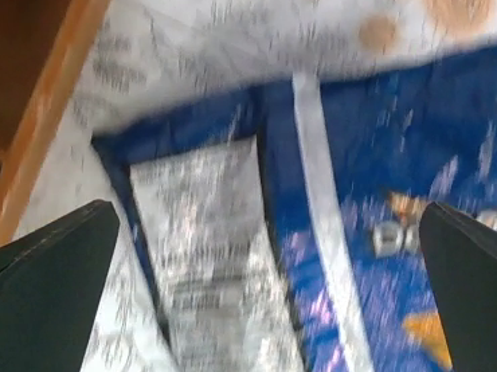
From the fingertips, the distance to the blue pack seen at (266, 285) comes to 4 inches.
